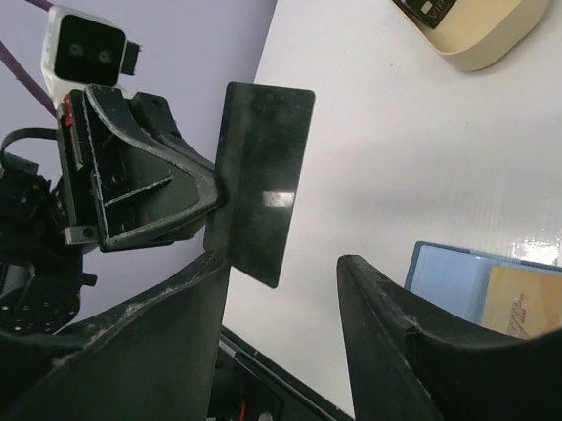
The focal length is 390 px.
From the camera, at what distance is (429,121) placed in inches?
16.00

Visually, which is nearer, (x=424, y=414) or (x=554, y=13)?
(x=424, y=414)

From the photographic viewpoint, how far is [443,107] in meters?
0.397

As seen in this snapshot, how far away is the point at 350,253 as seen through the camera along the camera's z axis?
0.448 m

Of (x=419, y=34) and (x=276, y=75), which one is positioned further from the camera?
(x=276, y=75)

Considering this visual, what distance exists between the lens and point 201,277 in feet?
0.365

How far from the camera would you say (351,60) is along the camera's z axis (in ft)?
1.778

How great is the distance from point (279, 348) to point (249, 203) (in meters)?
0.374

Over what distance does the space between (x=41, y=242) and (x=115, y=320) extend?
25.5cm

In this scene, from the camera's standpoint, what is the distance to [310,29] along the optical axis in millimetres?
657

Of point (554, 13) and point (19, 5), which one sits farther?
point (19, 5)

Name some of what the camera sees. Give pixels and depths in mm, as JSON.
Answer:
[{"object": "card holder", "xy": [452, 276], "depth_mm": 333}]

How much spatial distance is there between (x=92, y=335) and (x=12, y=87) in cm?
70.2

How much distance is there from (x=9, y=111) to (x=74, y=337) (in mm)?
697

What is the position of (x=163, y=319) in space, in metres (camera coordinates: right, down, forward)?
(-0.025, 0.023, 0.081)

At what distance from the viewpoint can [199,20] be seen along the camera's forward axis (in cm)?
77.2

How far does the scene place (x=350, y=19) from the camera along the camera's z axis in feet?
1.875

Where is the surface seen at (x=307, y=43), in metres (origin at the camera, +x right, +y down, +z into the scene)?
(0.045, -0.283, 0.651)
